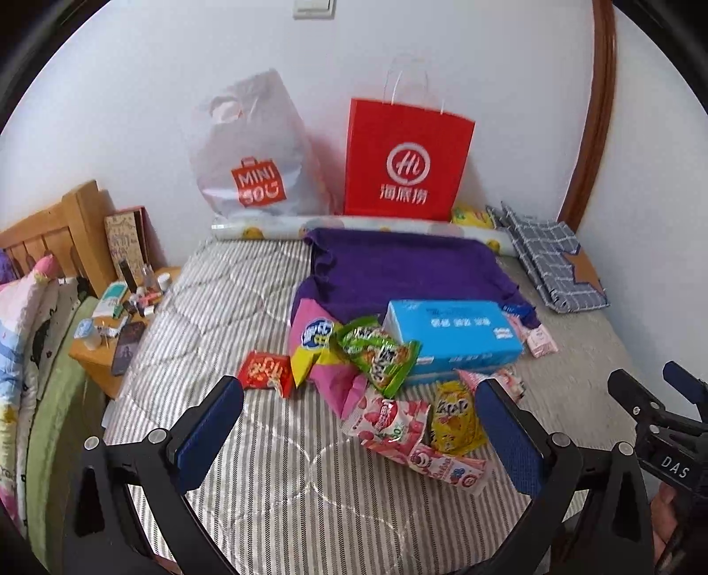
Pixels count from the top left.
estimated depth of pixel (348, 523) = 17.7cm
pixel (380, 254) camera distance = 48.4cm
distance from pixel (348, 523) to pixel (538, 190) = 87.1cm
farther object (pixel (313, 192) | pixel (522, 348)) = pixel (313, 192)
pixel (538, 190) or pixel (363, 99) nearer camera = pixel (363, 99)
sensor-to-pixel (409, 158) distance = 46.2cm
